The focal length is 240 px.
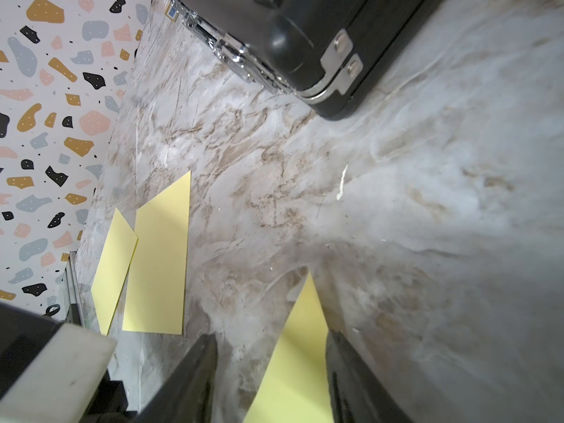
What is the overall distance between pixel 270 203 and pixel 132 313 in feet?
0.756

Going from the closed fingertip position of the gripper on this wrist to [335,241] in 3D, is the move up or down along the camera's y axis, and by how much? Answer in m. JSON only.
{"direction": "up", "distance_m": 0.035}

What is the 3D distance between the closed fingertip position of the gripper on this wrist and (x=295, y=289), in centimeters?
4.1

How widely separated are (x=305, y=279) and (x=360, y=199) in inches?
1.94

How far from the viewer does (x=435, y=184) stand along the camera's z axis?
10.1cm

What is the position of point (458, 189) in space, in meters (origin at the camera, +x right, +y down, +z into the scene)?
(0.069, -0.008, 0.096)

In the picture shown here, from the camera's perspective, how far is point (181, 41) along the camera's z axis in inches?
13.67

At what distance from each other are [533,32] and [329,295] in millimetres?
125

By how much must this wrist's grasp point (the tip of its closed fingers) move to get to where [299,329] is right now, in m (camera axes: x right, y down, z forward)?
(0.013, 0.007, 0.029)

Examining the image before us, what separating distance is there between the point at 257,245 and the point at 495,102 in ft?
0.436

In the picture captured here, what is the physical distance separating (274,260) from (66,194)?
67.0 centimetres

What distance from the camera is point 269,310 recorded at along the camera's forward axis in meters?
0.143

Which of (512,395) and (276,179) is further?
(276,179)

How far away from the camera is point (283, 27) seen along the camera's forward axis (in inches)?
3.50

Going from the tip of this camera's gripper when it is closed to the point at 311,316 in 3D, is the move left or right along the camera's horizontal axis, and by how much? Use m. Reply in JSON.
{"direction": "right", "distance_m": 0.018}

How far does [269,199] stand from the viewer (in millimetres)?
161

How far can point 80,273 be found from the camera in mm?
481

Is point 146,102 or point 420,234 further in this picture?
point 146,102

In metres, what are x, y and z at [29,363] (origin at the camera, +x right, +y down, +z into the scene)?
(-0.079, 0.045, 0.071)

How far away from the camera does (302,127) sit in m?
0.155

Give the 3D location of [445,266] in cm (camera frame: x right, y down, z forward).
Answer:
(6.2, 2.0, 9.3)

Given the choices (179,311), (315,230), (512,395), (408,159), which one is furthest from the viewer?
(179,311)

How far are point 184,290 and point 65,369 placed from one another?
13.4 centimetres

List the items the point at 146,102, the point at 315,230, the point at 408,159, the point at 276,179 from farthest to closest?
the point at 146,102
the point at 276,179
the point at 315,230
the point at 408,159

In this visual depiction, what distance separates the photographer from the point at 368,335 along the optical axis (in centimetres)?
10.6

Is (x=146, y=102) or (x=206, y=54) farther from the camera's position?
(x=146, y=102)

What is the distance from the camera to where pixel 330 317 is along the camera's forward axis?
118mm
